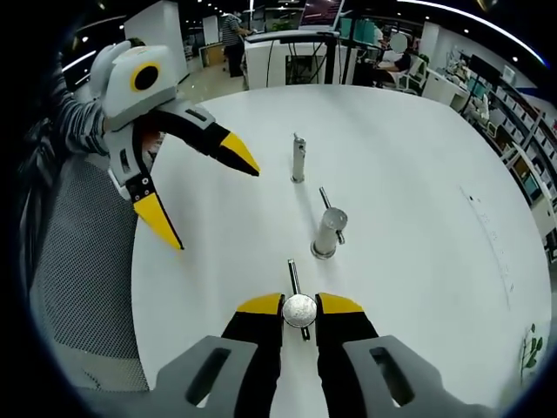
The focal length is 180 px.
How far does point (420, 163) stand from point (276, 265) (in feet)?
1.02

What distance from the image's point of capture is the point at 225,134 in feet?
0.51

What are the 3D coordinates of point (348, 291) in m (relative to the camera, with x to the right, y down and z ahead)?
(0.059, 0.079, 0.166)

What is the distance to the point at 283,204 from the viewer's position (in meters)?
0.22

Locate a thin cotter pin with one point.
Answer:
(294, 273)

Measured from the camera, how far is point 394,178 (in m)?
0.25

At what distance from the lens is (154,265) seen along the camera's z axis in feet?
0.57

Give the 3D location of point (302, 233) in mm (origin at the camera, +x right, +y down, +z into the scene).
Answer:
(14, 23, 201)

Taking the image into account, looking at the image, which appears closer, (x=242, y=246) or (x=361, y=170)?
(x=242, y=246)

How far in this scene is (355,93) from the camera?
0.42 m

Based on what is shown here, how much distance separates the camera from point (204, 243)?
19.4 centimetres

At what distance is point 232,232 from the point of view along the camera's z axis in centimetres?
20.2

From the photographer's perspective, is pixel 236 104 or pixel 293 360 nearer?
pixel 293 360

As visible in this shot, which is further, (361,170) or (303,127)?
(303,127)

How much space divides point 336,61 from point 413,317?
2111 millimetres

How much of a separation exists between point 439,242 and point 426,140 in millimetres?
270

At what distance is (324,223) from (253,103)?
0.38 meters

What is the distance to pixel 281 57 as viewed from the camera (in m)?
1.32
